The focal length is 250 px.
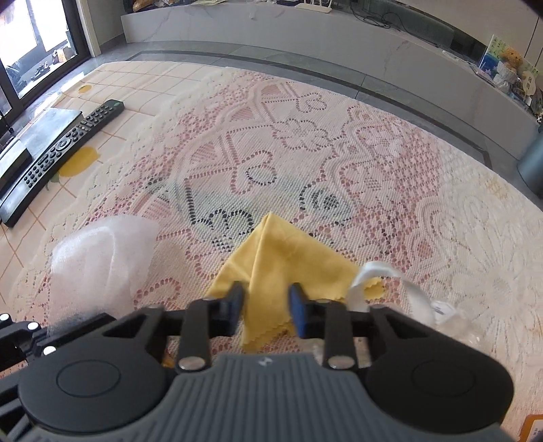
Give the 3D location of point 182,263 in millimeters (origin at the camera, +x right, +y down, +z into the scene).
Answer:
(-61, 24, 172)

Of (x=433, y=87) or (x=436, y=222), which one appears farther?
(x=433, y=87)

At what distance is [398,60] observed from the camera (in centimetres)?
95.8

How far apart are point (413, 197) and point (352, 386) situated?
0.20m

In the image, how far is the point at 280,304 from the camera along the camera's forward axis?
0.442 feet

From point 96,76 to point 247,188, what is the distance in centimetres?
44.0

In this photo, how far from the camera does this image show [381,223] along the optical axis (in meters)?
0.19

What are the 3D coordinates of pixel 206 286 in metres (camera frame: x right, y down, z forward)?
(-0.042, 0.039, 0.165)

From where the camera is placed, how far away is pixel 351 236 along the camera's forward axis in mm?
186

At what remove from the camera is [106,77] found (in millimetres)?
338

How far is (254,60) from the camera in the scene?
3.714 ft

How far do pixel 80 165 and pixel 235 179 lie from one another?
0.609 ft

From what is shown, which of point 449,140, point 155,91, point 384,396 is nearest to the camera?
point 384,396

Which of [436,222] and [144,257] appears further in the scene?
[436,222]

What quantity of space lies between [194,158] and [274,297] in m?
0.15

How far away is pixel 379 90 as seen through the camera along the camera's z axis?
3.462 feet

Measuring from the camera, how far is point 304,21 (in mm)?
1003

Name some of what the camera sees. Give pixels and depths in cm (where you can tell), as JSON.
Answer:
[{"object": "yellow cloth", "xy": [285, 265], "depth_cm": 13.9}, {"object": "lace tablecloth", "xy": [390, 177]}]
